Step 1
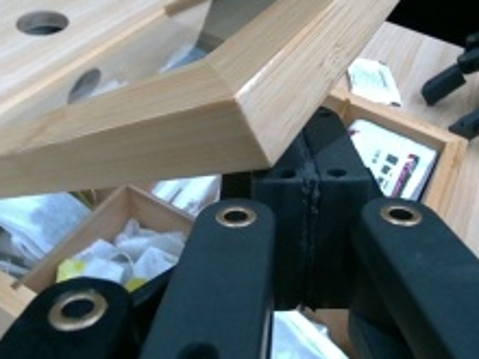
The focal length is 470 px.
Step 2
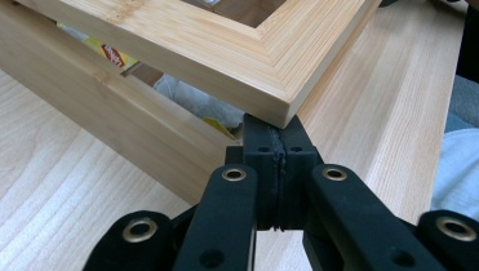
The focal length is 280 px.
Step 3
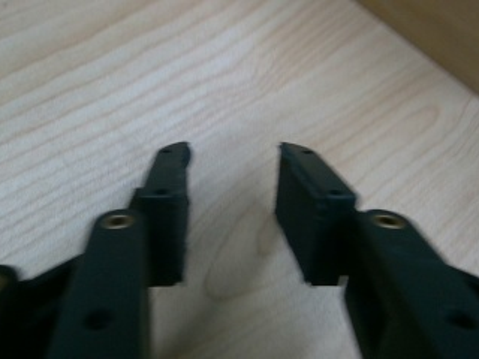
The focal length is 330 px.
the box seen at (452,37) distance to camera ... 14.8 cm
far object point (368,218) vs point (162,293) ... point (162,293)
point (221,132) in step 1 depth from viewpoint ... 8.0 cm
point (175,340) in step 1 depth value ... 5.4 cm
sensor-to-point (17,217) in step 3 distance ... 9.7 cm
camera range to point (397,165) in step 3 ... 13.1 cm
